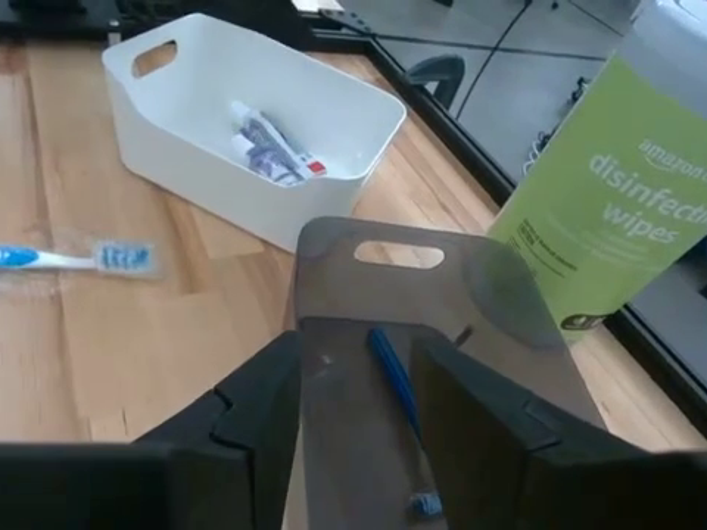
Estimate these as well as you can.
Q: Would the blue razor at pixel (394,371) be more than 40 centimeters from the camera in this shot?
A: No.
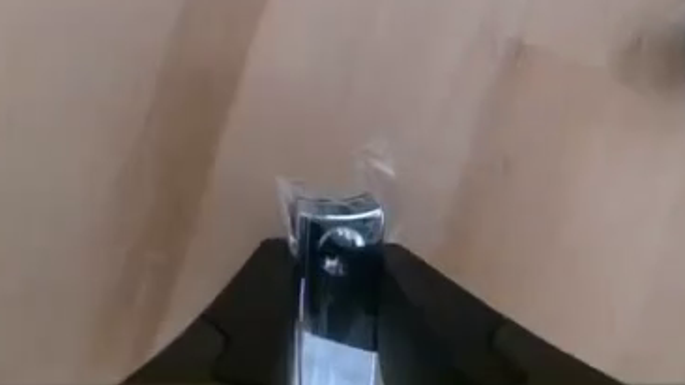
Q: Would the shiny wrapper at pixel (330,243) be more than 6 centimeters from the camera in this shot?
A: Yes.
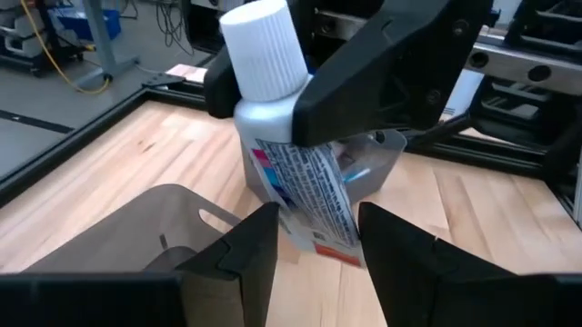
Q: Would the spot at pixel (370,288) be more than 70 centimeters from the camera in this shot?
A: No.
